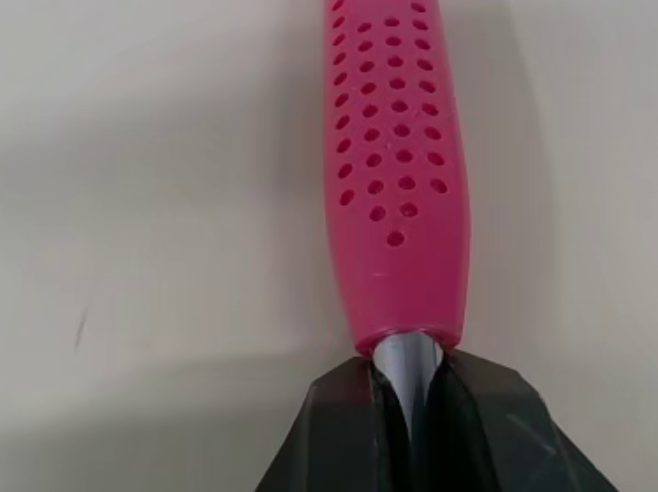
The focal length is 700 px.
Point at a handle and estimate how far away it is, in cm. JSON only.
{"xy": [398, 211], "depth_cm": 9.5}
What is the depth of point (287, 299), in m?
0.109
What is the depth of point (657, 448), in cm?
9.6
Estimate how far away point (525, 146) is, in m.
0.121
